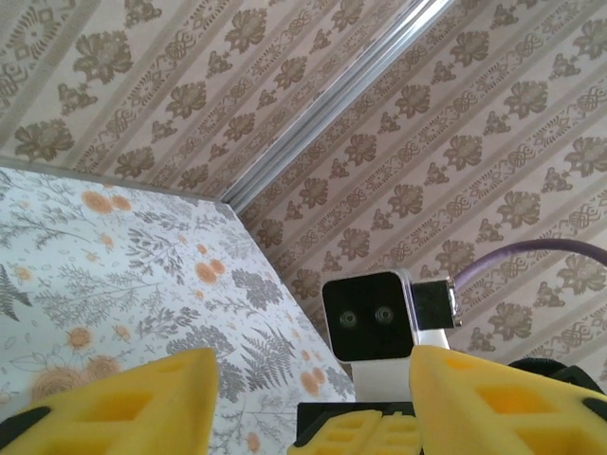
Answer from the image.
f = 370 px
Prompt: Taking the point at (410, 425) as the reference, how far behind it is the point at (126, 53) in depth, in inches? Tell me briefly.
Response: It's 12.2in farther away.

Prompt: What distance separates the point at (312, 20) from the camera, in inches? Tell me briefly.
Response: I'd estimate 22.9in.

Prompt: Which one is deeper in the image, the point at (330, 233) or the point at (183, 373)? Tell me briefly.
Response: the point at (330, 233)

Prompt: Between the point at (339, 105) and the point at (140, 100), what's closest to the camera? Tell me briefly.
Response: The point at (140, 100) is the nearer one.

